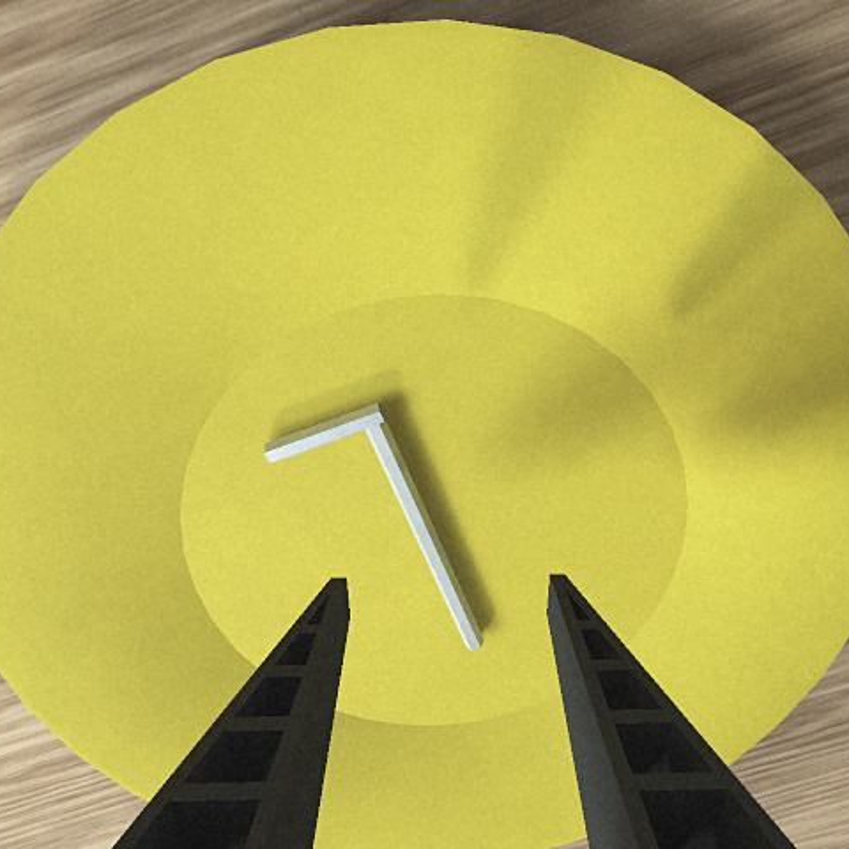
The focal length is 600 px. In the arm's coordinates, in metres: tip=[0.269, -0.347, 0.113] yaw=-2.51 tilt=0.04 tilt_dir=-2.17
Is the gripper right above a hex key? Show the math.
Hex key: at (402, 490)
Where the gripper would land: (442, 514)
Offset right in the image ~ -0.011 m
Offset up in the image ~ 0.010 m
Image right, in the arm's axes = (cos(yaw), sin(yaw)) = (cos(-2.51), sin(-2.51)) = (-0.807, -0.590)
Image up, in the arm's axes = (-sin(yaw), cos(yaw)) = (0.590, -0.807)
Move = offset right * image right + offset up * image up = -0.011 * (-0.807, -0.590) + 0.010 * (0.590, -0.807) = (0.015, -0.002) m
New position = tip + move = (0.269, -0.347) + (0.015, -0.002) = (0.284, -0.349) m
Length of the move = sqrt(0.015**2 + (-0.002)**2) = 0.015 m
Lined up (within 0.02 m)? 0.015 < 0.02, so yes
